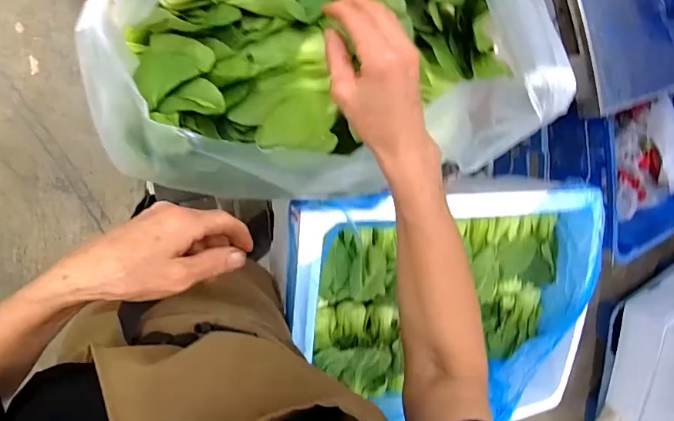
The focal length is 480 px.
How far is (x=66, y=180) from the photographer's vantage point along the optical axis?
3.950 ft

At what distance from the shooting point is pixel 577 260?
2.865ft

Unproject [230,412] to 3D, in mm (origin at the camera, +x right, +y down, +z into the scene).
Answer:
(-48, 104, 223)

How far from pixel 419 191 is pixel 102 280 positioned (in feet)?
0.781

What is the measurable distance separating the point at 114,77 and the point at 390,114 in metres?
0.213

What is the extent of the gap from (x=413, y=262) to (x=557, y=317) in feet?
2.288

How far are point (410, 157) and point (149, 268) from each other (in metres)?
0.205

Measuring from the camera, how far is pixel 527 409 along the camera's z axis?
852mm

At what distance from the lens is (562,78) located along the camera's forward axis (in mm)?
362

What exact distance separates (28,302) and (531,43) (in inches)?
17.69

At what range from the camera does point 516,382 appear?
87.7 centimetres

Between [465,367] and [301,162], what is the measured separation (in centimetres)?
24.1

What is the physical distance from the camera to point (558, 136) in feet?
4.955

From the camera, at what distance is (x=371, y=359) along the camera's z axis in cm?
85.9

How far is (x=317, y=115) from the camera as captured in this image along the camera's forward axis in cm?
46.8

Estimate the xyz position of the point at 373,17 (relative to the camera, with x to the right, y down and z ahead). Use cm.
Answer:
(3.2, -14.2, 33.7)

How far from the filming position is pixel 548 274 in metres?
0.940

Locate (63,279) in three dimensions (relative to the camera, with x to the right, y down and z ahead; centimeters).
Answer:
(-17.9, 5.2, 27.9)
